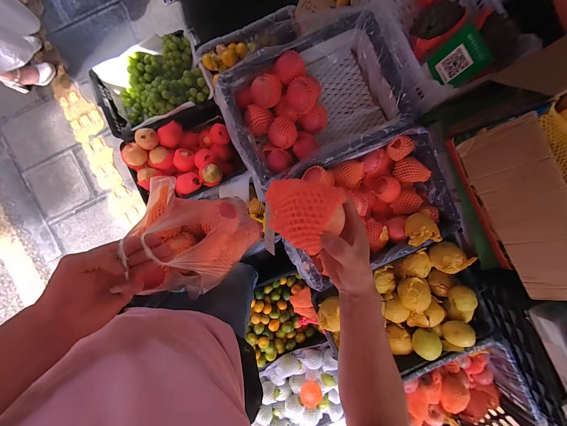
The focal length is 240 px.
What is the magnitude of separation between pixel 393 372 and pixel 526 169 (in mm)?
541

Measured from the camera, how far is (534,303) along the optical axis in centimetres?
63.4

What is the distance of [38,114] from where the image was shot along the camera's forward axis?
1.283 m

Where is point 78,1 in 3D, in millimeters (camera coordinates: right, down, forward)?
(-1100, -1136, 1314)

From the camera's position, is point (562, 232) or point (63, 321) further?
point (562, 232)

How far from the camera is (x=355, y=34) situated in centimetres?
71.8

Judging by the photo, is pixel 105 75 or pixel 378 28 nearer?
pixel 378 28

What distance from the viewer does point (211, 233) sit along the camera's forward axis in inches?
17.93

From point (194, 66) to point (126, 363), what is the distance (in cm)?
116.7

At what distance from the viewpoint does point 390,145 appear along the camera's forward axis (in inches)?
30.05

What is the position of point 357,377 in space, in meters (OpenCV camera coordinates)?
(0.107, 0.238, 0.354)

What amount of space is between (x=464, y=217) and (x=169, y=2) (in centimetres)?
174.9

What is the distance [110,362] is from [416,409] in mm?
947

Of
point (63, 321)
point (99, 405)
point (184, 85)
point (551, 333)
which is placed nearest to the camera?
point (99, 405)

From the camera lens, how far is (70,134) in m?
1.302

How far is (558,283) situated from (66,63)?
7.094ft

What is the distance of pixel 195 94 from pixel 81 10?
966mm

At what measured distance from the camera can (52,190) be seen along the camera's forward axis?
4.285ft

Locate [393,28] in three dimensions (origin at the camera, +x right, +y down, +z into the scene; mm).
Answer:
(318, -533, 705)

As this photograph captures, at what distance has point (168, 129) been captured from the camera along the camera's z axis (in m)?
1.052

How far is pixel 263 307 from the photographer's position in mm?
1040

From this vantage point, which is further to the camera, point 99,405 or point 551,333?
point 551,333

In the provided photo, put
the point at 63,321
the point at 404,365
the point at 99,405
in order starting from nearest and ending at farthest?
the point at 99,405
the point at 63,321
the point at 404,365
